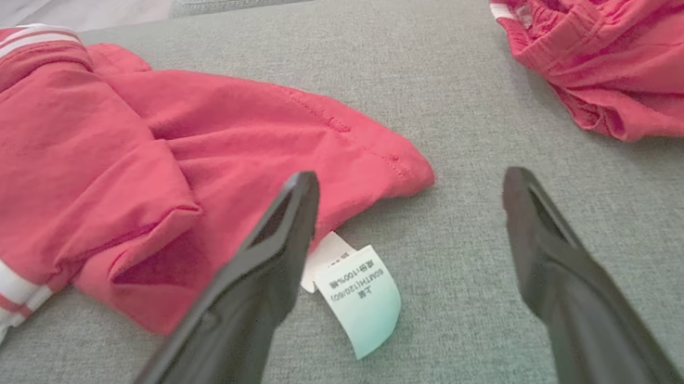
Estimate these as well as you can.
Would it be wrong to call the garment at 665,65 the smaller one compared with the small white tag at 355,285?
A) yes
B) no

A)

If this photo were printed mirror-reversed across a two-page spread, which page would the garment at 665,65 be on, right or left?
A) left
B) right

A)

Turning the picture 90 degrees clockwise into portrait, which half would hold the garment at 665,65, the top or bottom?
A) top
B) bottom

B)

